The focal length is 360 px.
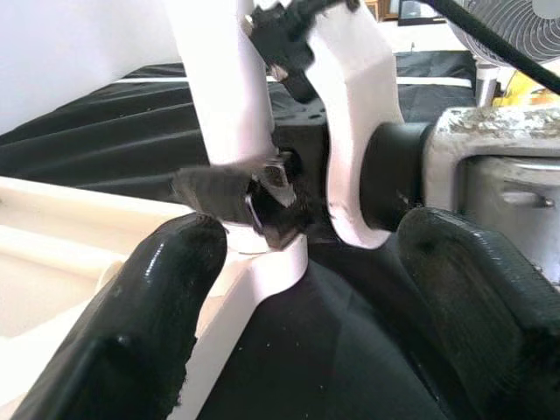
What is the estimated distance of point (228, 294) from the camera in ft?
0.69

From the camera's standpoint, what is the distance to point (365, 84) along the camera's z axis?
12.6 cm

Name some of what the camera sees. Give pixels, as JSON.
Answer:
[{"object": "fan", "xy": [515, 26]}]

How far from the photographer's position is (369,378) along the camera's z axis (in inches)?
7.97

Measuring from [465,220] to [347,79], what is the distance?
64 mm

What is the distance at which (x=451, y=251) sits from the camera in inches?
2.88

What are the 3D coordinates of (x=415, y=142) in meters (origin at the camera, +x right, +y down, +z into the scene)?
(0.046, -0.023, 0.124)

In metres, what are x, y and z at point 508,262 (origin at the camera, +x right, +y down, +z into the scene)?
(0.041, 0.010, 0.065)

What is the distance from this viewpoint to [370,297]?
0.25 meters

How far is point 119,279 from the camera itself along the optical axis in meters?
0.07

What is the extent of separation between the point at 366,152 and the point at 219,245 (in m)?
0.07

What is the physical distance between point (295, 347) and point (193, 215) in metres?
0.16

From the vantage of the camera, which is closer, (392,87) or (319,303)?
(392,87)

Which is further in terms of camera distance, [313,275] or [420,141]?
[313,275]

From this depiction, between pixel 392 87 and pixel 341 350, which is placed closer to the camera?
pixel 392 87

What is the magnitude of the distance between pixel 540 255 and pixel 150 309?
10.9cm

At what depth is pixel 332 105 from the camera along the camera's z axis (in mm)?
125

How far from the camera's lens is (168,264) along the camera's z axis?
7.1 centimetres
